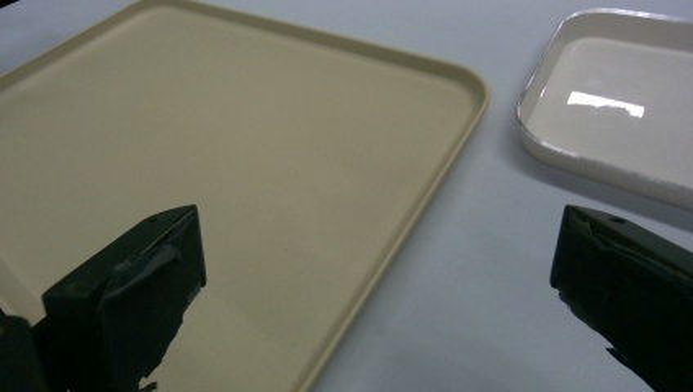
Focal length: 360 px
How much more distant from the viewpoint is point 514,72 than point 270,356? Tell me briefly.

9.6 cm, approximately.

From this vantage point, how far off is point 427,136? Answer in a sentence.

I'd estimate 21.9 cm.

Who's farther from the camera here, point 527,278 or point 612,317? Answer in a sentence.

Point 527,278 is further.

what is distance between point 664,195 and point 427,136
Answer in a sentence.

I'd say 11.8 cm.

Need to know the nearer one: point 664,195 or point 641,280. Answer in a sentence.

Point 641,280 sits closer.

